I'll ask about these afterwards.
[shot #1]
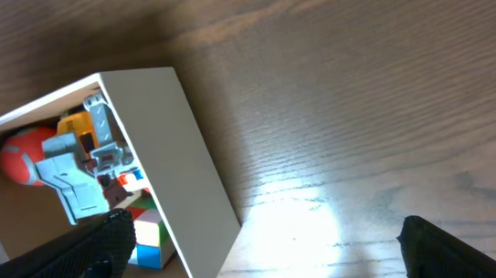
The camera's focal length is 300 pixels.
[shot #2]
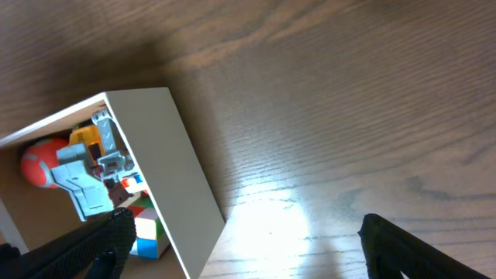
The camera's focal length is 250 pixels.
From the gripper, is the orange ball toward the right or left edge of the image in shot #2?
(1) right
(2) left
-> (2)
